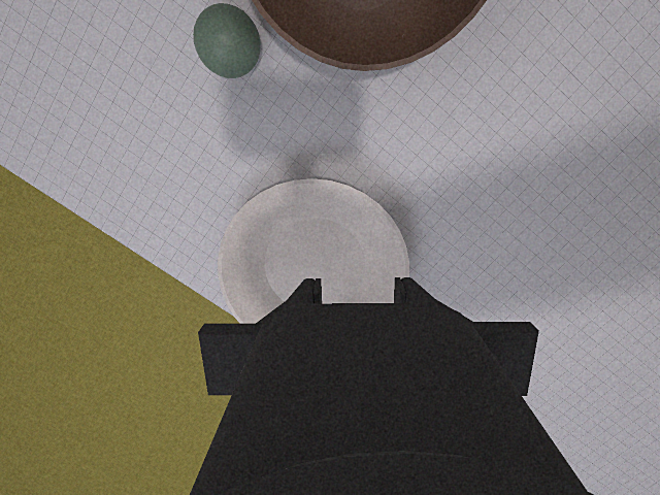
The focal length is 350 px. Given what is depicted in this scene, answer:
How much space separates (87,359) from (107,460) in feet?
1.33

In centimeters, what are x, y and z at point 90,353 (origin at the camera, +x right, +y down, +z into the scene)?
(-72.5, 32.0, 104.6)

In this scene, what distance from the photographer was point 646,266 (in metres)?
0.29

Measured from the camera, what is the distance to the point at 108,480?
1209 millimetres

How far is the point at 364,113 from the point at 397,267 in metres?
0.12

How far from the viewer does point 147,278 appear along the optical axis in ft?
3.17

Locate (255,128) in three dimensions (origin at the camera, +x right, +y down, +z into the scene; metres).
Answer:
(-0.056, -0.089, 0.259)

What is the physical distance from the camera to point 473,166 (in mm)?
265

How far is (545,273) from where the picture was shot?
0.29m

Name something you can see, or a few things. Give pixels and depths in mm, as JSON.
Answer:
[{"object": "ball", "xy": [227, 40], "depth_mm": 206}, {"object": "plate", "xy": [309, 246], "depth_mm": 284}]

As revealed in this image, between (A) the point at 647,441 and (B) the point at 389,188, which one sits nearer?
(B) the point at 389,188

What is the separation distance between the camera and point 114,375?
1070 mm

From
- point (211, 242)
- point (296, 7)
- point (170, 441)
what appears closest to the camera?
point (296, 7)

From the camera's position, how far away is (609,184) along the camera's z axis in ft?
0.88

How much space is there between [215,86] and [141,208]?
0.11 meters

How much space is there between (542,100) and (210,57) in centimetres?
23.0

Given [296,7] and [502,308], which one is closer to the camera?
[296,7]

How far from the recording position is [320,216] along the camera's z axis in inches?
10.79
